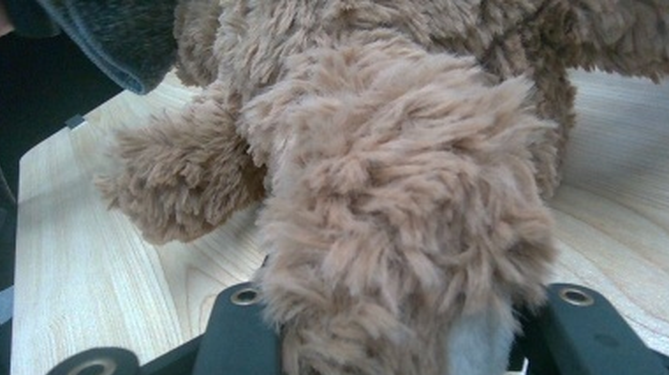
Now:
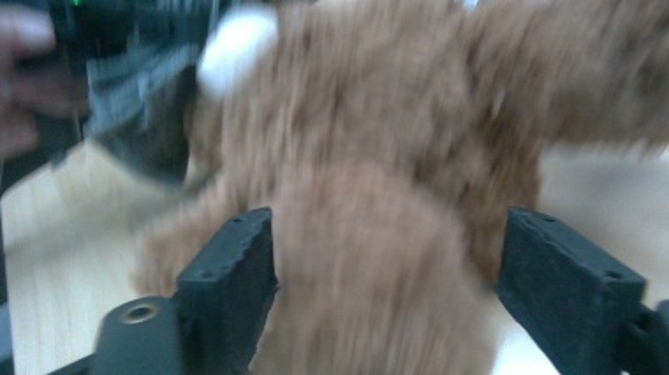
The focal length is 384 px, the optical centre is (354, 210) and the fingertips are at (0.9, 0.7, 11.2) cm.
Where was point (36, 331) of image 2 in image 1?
[36, 280]
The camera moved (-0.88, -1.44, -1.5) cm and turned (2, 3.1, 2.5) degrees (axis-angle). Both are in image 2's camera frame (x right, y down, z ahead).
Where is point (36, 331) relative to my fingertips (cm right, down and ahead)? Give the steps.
Match in image 1: (36, 280)
Lens distortion: small
Corrected for the turn = (36, 280) rotated by (-2, -3.1, -2.5) degrees = (0, 313)
Disparity in x = 0 − 36 = -36 px
Pixels from centre = 0 − 354 = -354 px
Depth = (focal length × move right − pixels from centre × move ahead) / disparity = (384 × (-0.88) − (-354) × (-1.5)) / (-36) = (-337.92 − 531) / (-36) = -868.92 / (-36) = 24.1 cm
Right of the camera ≈ -20.2 cm
Down from the camera ≈ 7.7 cm
Offset = (right, down, depth) − fingertips = (-20.2, 7.7, 24.1) − (0.9, 0.7, 11.2) = (-21.1, 7.0, 12.9) cm
Between the fingers? no
